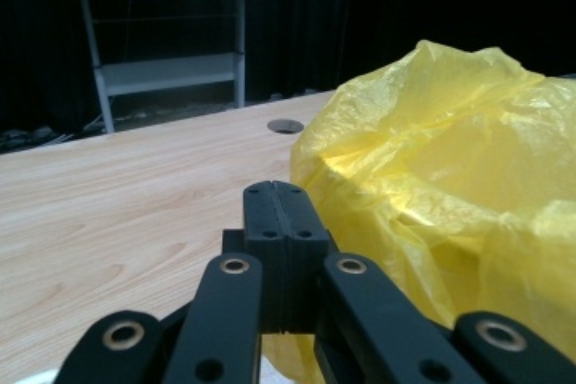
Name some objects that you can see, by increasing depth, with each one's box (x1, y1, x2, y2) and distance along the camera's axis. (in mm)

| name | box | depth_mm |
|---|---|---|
| yellow plastic bag | [291, 42, 576, 360] | 147 |
| grey metal shelf | [82, 0, 245, 133] | 1677 |

